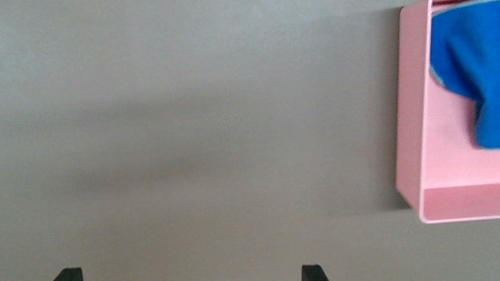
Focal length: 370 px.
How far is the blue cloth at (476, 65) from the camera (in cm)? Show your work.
True size ≈ 21.6 cm
Opposite edges: (476, 0), (476, 140)
Size in pixels = 140 - 0 = 140 px
Depth = focal length * true size / size in pixels = 370 * 21.6 / 140 = 57.1 cm
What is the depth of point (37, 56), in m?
0.593
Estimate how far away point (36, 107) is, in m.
0.613
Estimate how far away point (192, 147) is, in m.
0.623
